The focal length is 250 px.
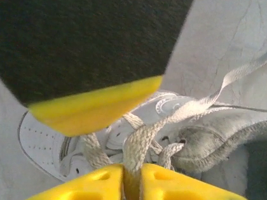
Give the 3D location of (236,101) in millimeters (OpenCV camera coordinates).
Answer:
(86, 1, 211)

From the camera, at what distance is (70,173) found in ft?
0.583

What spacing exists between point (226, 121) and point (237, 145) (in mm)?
12

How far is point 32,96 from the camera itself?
2.12 inches

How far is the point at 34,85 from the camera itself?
5.2 centimetres

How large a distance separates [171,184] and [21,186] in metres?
0.251

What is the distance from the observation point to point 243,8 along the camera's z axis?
22.1 cm

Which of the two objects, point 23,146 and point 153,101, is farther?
point 23,146

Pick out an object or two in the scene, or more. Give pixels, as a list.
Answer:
- lace (141, 143)

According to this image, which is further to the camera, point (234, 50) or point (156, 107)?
point (234, 50)

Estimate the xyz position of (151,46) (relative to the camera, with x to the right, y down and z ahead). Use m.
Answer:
(0.004, -0.013, 0.060)

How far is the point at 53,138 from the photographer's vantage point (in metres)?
0.196

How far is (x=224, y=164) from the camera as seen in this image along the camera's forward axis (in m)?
0.139

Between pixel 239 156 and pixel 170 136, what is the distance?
4.2 centimetres

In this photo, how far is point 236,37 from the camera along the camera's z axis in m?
0.219

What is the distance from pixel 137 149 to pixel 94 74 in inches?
1.87

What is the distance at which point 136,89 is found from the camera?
65mm

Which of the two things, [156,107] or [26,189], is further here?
[26,189]
